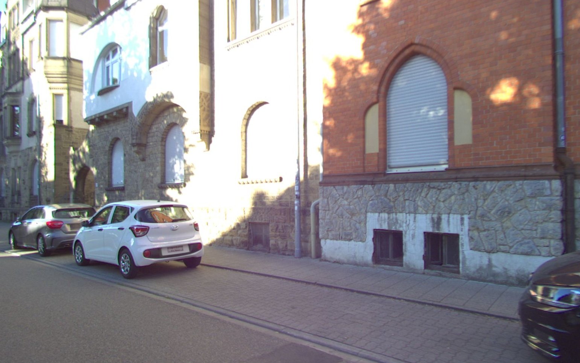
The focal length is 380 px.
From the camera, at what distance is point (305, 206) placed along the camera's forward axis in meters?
9.07

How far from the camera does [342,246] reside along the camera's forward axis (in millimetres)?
8029

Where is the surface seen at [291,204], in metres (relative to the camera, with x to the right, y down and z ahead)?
(0.04, 0.56, 9.37)

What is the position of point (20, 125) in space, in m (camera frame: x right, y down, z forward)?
(-17.48, -3.53, 23.63)

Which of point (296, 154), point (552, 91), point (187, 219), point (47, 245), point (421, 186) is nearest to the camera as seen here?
point (552, 91)

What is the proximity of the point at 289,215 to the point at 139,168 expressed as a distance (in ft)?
24.6

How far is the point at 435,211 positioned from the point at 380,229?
1105 millimetres

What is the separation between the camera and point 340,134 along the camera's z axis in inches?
323

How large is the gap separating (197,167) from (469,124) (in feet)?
25.9

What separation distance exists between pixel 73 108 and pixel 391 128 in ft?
64.1

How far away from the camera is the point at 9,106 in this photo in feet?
77.5

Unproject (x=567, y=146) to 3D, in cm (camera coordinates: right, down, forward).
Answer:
(419, -51, 593)

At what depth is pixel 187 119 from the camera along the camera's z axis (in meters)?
12.2

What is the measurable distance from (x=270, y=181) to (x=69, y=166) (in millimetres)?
13605

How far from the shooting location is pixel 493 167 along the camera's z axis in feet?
21.0

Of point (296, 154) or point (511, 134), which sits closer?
point (511, 134)

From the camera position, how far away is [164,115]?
13074 millimetres

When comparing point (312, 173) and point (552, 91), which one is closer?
point (552, 91)

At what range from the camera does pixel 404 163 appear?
755 centimetres

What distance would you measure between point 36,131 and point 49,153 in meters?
2.60

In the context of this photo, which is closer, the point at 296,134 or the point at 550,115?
the point at 550,115

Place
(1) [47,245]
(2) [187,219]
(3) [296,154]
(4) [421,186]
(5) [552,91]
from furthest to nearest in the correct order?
(1) [47,245], (3) [296,154], (2) [187,219], (4) [421,186], (5) [552,91]

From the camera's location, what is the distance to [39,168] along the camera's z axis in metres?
21.1
